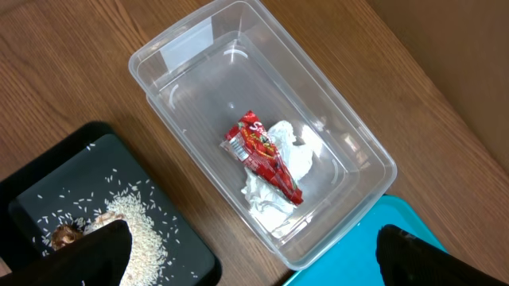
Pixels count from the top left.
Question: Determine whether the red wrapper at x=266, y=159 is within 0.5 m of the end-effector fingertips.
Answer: yes

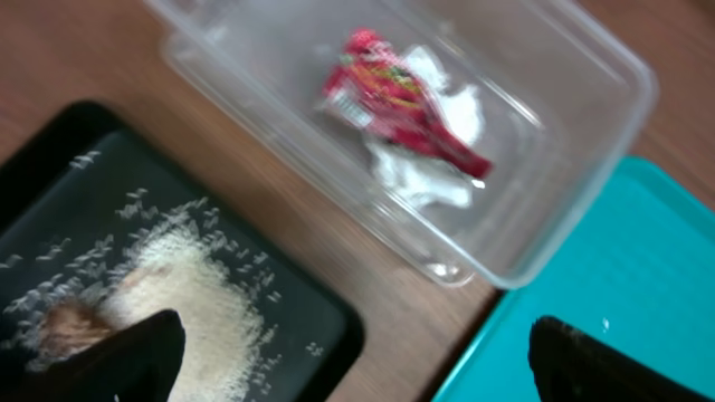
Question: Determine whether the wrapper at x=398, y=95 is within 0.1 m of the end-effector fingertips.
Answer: no

